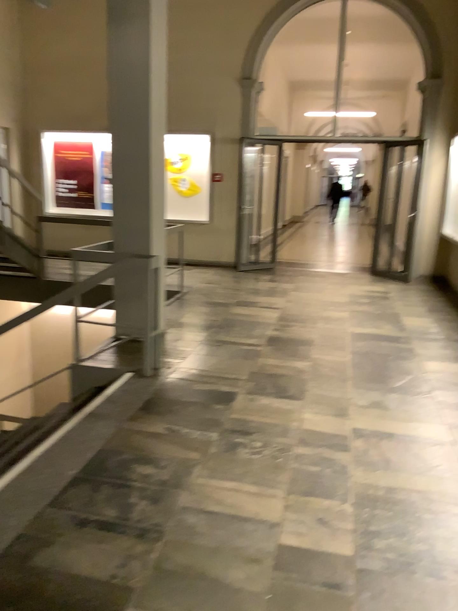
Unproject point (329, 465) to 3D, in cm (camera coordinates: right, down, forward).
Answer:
(53, 86, 269)

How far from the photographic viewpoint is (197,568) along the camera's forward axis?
1941 mm

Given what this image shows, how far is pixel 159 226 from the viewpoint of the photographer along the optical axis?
180 inches

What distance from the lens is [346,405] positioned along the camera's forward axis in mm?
3434

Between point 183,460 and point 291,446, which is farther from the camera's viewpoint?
point 291,446

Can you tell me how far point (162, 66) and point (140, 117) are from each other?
1.48 feet

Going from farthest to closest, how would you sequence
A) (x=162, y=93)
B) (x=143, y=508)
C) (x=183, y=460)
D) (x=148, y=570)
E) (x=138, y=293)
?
(x=162, y=93), (x=138, y=293), (x=183, y=460), (x=143, y=508), (x=148, y=570)

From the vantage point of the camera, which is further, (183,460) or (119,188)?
(119,188)

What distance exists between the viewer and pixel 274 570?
1947 mm

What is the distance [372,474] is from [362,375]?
1450 millimetres

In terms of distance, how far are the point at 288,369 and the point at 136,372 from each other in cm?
120

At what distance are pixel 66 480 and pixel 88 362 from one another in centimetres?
161

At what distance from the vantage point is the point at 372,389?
12.2 ft

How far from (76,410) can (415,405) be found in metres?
2.35

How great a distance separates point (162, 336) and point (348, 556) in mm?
2967

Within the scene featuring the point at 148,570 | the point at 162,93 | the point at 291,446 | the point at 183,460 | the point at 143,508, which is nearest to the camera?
the point at 148,570

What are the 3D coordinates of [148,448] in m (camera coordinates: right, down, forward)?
(-0.45, 0.80, 2.79)

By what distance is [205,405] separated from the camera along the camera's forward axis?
336 centimetres

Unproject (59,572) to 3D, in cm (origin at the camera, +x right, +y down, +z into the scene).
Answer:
(-64, 101, 190)

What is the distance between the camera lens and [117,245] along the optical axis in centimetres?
439

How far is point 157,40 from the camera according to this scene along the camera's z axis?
4.14 meters

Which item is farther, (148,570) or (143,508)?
(143,508)

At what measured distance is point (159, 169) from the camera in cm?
451
